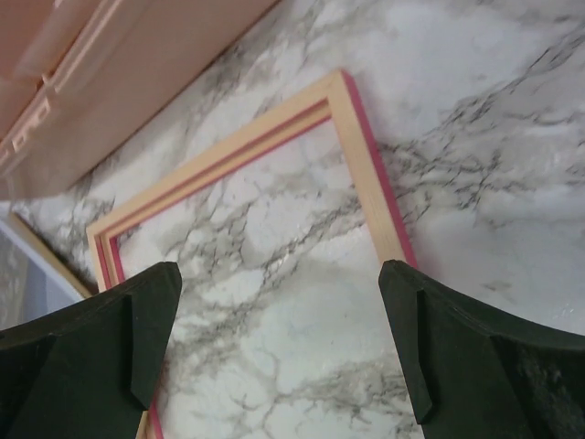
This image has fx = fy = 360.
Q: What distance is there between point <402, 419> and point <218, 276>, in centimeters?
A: Around 18.0 centimeters.
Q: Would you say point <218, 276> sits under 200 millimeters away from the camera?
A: No
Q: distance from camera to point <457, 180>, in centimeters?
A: 20.8 centimeters.
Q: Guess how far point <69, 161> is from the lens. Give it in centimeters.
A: Depth: 36.6 centimeters.
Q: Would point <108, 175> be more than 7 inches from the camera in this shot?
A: Yes
